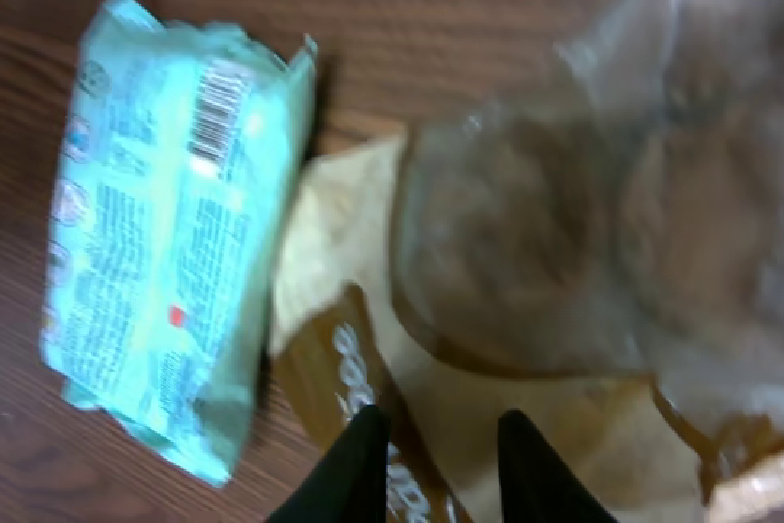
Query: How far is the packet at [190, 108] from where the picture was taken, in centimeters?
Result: around 12.2 centimeters
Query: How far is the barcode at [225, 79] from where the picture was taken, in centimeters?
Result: around 11.9 centimeters
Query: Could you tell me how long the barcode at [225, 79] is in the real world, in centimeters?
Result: around 2.9 centimeters
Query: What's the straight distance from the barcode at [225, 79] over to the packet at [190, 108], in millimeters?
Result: around 13 millimeters
